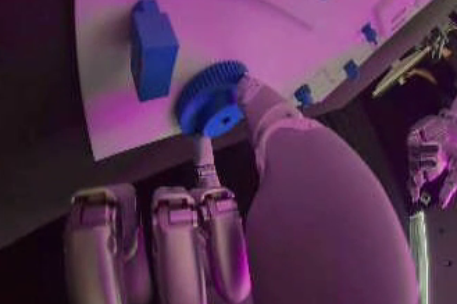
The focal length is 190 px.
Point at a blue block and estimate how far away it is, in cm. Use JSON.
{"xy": [154, 43], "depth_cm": 4.6}
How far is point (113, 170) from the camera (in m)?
0.140
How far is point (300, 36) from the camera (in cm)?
13.0
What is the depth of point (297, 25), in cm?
11.5
